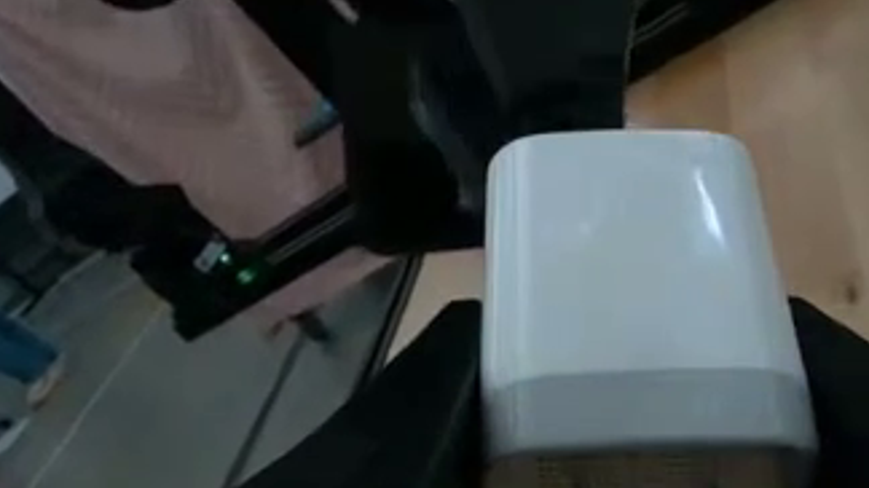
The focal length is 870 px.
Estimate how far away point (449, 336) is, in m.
0.092
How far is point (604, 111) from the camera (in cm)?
12.3
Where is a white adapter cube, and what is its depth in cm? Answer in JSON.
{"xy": [636, 323], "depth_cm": 8.5}
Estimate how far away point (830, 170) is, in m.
0.327
